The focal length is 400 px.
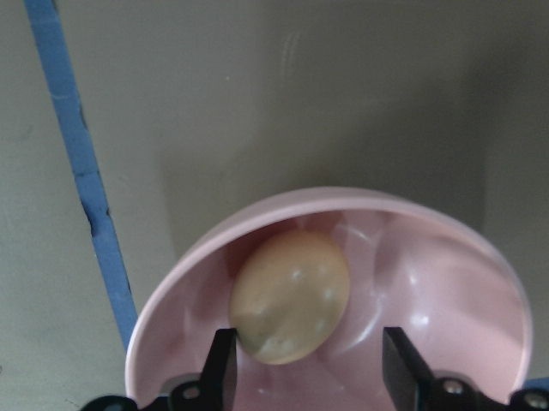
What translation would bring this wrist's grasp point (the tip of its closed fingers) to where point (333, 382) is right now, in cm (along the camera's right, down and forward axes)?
(1.4, 2.4, 2.4)

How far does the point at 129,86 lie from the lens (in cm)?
14.3

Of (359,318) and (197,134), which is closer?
(197,134)

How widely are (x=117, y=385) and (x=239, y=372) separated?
69 mm

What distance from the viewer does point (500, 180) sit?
168 mm

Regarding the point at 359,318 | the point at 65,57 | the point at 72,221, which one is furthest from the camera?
the point at 359,318

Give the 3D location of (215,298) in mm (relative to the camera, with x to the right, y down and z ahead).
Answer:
(-25, 38, 162)

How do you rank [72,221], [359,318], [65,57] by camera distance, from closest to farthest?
[65,57] → [72,221] → [359,318]

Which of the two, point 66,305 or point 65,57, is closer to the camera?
point 65,57

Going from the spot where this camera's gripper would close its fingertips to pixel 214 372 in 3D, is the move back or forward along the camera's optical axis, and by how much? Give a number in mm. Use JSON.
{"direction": "back", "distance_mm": 38}

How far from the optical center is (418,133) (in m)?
0.157

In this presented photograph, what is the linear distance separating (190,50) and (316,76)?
4.6 cm

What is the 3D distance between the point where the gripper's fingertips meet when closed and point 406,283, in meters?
0.050

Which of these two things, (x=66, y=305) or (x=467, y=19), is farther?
(x=66, y=305)

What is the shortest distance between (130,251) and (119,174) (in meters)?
0.034

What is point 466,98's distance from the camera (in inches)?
6.05

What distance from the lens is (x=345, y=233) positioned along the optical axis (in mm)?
161

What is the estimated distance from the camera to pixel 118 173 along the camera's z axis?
154mm

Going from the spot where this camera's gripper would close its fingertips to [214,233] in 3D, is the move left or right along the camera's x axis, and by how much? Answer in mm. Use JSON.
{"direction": "left", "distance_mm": 33}

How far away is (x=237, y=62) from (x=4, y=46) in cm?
7.9

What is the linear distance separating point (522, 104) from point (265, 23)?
0.105 meters

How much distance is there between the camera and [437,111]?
6.09 inches

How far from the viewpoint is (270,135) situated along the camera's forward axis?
0.498 feet

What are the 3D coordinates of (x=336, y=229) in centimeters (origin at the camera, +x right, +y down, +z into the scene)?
(2.4, 1.0, 16.0)

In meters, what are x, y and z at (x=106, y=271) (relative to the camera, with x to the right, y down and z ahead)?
(-0.074, 0.029, 0.170)

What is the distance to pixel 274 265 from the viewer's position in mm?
141

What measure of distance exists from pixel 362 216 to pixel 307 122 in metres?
0.042
